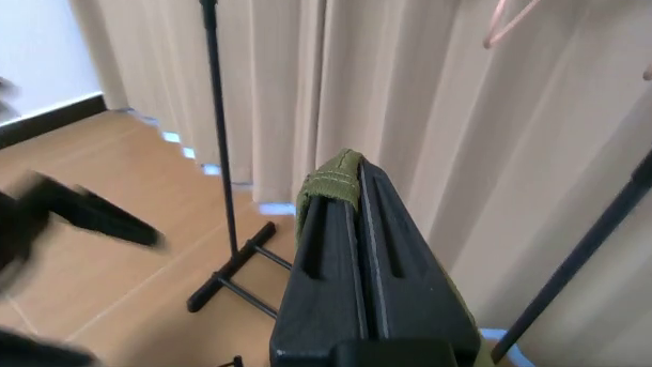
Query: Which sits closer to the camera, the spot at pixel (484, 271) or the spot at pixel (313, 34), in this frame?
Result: spot at pixel (313, 34)
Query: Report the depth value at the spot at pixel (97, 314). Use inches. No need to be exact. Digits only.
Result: 37
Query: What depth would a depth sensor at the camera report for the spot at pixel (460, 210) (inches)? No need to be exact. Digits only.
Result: 34
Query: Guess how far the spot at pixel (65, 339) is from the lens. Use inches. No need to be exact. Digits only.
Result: 35
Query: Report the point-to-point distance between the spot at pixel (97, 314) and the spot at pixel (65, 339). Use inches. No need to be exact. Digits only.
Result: 3
